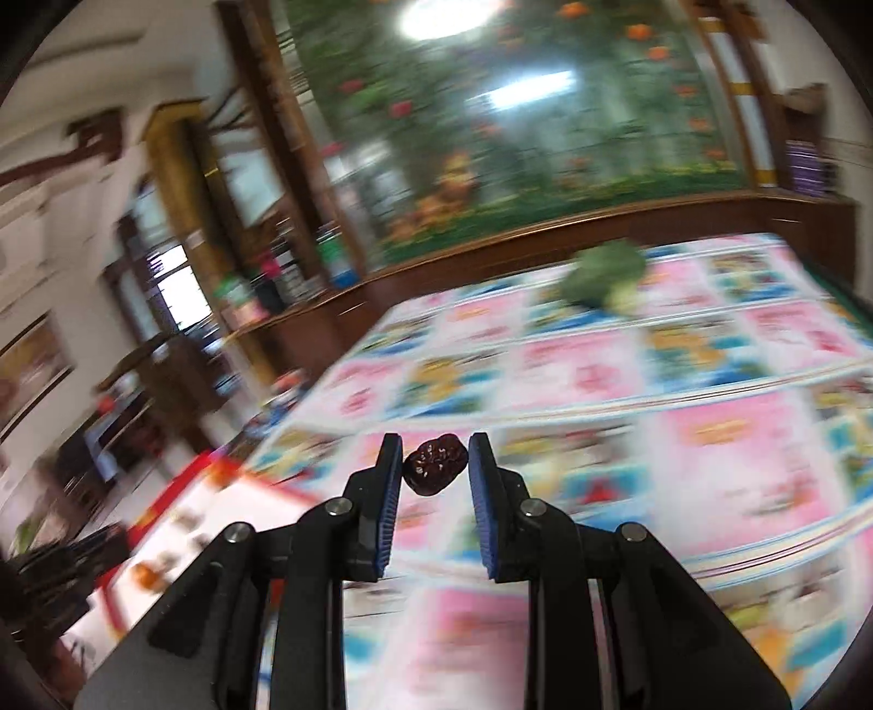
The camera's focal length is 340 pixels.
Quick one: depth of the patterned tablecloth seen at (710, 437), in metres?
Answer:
That's 0.174 metres.
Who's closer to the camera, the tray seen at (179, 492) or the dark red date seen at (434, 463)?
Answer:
Pretty sure it's the dark red date.
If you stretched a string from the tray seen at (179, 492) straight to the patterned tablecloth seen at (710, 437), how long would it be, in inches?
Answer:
Straight line: 22.1 inches.
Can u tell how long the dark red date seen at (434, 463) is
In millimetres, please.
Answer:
26 millimetres or so.
